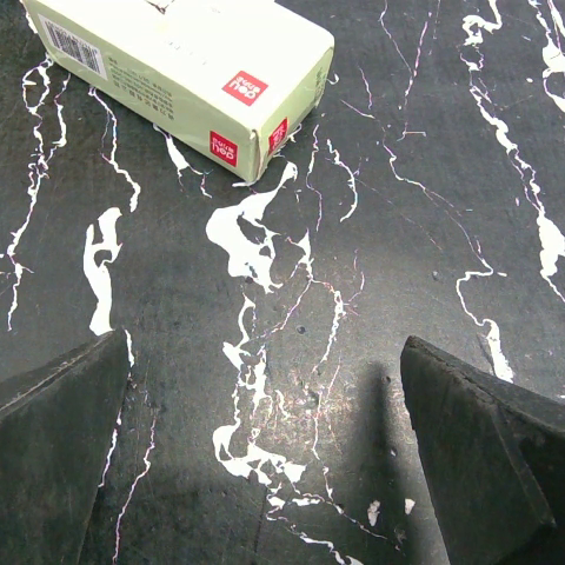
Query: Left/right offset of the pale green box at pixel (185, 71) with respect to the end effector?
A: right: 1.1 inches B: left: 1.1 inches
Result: B
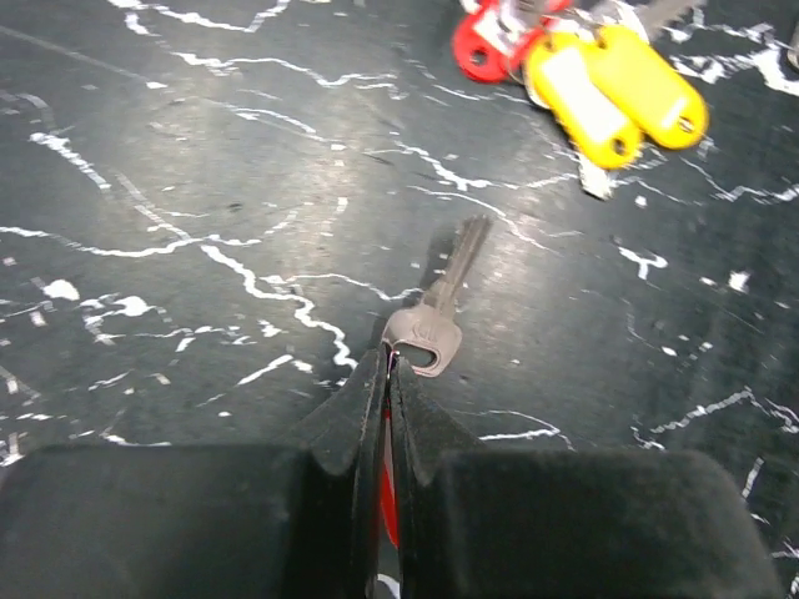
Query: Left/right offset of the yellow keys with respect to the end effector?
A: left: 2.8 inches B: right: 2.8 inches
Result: B
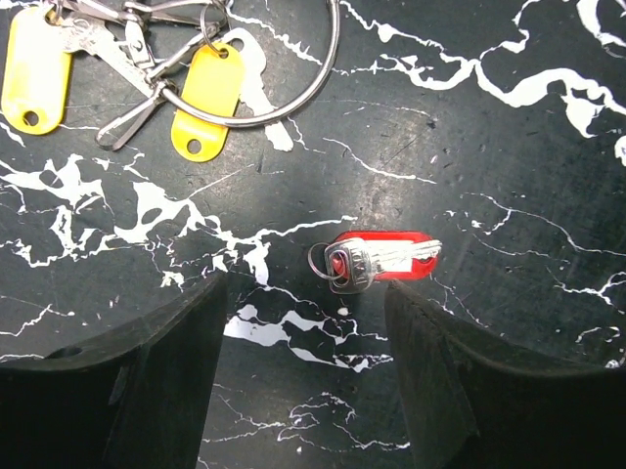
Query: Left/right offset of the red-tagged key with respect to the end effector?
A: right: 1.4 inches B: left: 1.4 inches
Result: A
